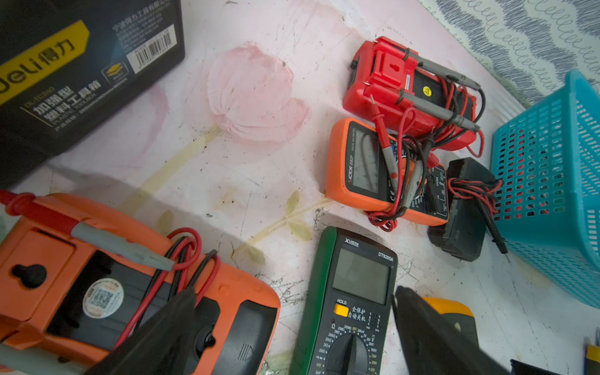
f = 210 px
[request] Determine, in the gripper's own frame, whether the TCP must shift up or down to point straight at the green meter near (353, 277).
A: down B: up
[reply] A
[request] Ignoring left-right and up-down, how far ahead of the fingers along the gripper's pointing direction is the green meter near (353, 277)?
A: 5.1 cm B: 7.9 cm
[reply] B
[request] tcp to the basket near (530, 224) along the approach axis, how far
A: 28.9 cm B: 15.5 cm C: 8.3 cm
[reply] B
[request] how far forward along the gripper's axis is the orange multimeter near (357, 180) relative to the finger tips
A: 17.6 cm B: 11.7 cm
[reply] B
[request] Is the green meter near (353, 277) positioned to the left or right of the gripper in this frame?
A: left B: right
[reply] B
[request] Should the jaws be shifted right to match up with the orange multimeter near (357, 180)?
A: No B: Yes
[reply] B
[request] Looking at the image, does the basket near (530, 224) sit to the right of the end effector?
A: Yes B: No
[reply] A
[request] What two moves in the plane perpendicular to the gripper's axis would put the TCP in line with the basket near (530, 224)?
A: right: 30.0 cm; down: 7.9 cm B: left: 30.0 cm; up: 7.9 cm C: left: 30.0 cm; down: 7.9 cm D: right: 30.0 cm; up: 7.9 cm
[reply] A
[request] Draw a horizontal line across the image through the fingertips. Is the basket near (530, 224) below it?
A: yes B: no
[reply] B
